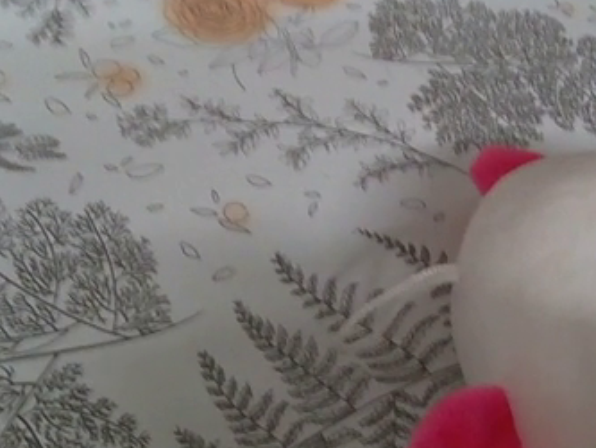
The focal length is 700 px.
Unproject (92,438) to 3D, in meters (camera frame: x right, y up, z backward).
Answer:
(-0.051, -0.053, -0.178)

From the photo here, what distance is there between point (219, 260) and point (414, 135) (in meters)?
0.09

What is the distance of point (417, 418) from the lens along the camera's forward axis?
0.19 meters

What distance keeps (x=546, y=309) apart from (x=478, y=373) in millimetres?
24

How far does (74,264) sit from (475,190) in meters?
0.13

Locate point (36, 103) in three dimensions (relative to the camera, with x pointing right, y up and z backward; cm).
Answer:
(-8.6, 4.0, -22.9)

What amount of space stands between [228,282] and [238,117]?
0.06 m

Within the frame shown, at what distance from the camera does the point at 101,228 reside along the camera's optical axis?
0.21 m

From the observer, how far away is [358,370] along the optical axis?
0.649 feet

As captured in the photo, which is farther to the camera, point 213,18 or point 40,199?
point 213,18

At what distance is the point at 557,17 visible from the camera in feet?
0.97

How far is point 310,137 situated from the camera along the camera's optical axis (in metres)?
0.24

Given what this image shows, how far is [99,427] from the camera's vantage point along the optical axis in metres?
0.18

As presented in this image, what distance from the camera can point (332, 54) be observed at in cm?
26.2

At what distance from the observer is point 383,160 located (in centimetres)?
23.9

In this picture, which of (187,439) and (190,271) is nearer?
(187,439)

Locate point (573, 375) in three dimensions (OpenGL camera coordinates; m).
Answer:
(0.049, -0.027, -0.124)

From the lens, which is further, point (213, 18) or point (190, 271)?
point (213, 18)

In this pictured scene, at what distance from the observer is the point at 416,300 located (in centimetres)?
21.3

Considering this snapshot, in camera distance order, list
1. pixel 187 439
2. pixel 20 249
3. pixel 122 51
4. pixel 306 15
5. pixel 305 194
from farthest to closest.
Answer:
pixel 306 15, pixel 122 51, pixel 305 194, pixel 20 249, pixel 187 439

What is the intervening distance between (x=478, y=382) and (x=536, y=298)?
2.4 cm

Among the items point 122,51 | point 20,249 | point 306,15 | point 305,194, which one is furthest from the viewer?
point 306,15

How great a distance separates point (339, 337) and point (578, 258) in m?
0.09
